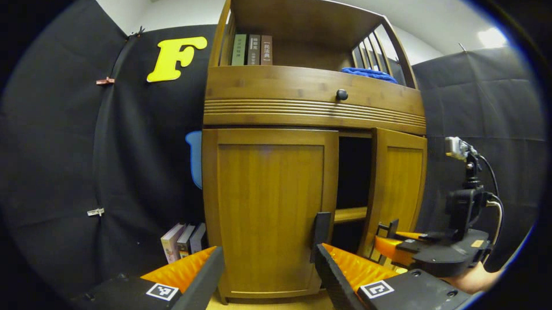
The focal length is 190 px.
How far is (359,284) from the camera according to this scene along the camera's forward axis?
0.072m

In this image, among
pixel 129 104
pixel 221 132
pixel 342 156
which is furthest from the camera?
pixel 129 104

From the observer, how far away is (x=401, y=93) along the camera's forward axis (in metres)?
0.395

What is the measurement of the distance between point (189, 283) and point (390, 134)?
0.425 m

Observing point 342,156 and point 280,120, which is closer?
point 280,120

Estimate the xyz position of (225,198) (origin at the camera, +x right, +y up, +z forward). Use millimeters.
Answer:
(-104, -102, 366)

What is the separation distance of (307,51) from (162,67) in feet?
2.373

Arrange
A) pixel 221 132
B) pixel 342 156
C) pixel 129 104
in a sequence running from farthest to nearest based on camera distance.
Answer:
pixel 129 104 → pixel 342 156 → pixel 221 132

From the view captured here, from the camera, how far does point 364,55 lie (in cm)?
69.9

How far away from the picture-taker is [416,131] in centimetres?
39.6

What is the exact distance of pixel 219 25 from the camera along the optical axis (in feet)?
1.230

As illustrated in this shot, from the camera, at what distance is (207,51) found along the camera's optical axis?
2.528 feet

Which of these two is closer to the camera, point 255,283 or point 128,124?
point 255,283

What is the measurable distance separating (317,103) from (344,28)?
60.7cm

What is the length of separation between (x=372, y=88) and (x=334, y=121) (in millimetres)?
154

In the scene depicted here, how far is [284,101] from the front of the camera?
0.370 metres

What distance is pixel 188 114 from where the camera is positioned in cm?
75.0

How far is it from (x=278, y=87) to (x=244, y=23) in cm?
54.8

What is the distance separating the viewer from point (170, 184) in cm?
74.2

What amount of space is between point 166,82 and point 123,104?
25.4 cm

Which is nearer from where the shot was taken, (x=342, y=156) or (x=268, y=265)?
(x=268, y=265)

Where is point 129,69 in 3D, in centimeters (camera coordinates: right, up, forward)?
(-75.2, 51.5, 64.0)

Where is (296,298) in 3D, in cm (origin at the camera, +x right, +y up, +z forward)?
(7.2, -51.9, 42.4)
